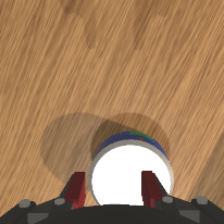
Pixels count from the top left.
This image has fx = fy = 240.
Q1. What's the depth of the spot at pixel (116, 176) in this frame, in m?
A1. Roughly 0.242 meters.

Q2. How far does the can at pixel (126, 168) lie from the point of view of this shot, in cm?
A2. Close to 23.9 centimeters.

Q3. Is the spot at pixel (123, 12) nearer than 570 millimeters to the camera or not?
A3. Yes

